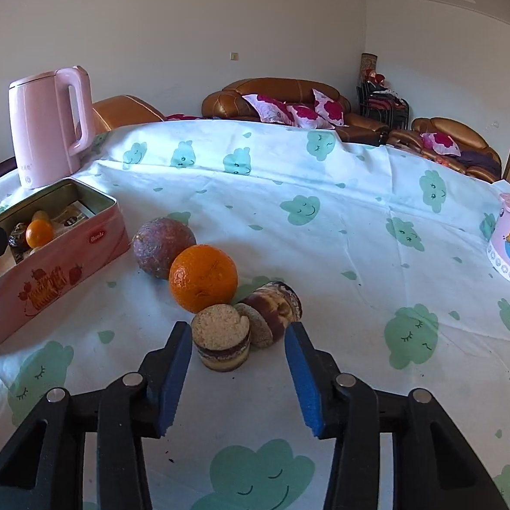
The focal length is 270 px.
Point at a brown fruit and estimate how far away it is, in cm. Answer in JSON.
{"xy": [159, 240], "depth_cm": 18.2}
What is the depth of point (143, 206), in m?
0.302
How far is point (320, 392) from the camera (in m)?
0.069
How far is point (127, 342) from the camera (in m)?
0.162
